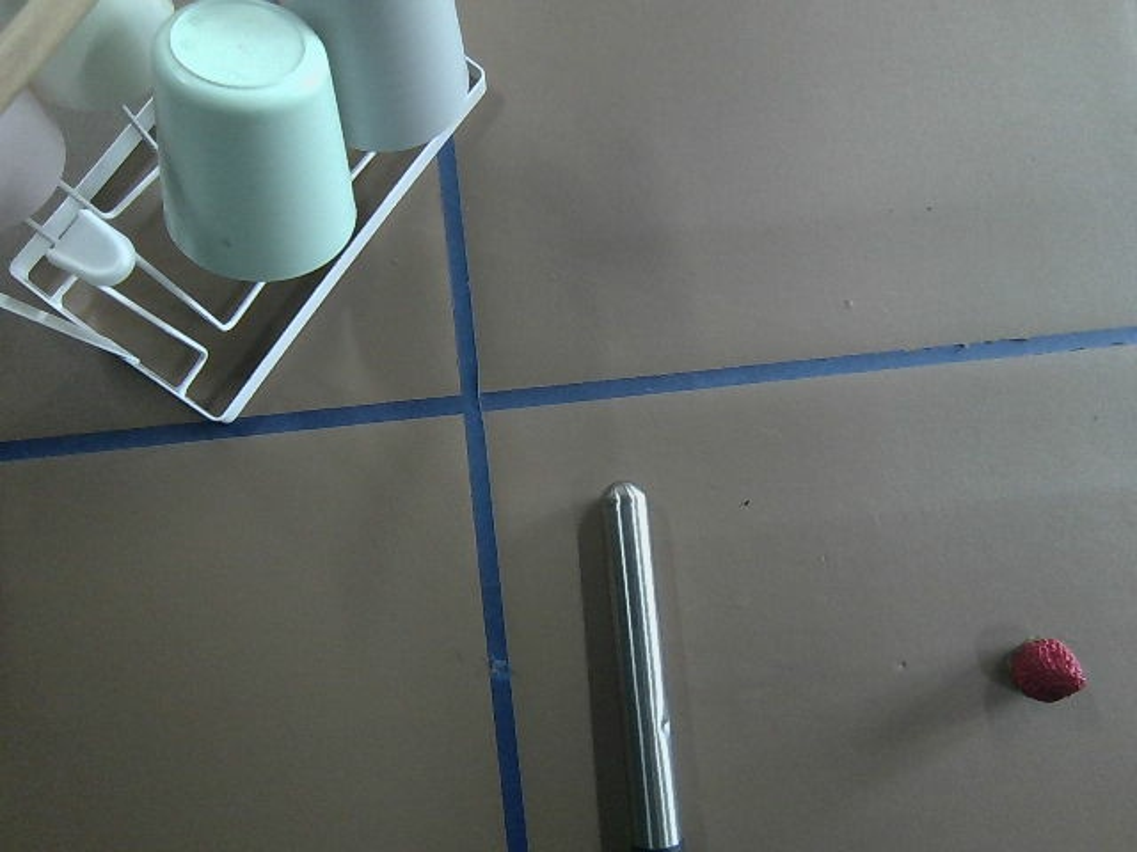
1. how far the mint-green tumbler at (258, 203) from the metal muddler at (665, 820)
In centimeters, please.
32.4
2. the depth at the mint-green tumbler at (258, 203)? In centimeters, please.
30.4
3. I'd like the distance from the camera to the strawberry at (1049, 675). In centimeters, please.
40.2
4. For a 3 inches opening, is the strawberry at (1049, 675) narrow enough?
Yes.
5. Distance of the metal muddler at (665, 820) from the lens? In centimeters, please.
39.1
